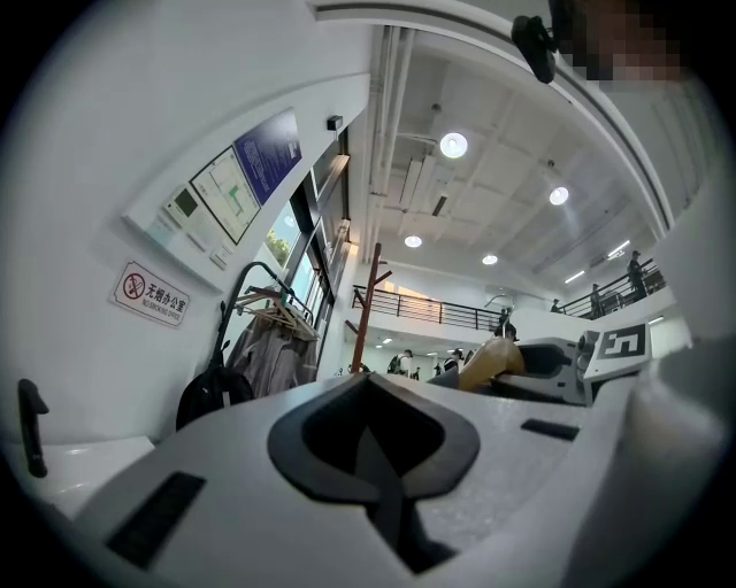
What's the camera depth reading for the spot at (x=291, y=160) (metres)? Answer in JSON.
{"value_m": 0.74}
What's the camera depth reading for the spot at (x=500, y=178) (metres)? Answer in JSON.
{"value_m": 3.07}
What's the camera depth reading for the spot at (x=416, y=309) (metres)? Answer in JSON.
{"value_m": 5.51}
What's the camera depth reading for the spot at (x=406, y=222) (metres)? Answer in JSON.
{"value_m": 4.91}
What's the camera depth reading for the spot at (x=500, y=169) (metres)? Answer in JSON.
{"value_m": 2.88}
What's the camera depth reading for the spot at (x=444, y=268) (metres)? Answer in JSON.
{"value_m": 5.62}
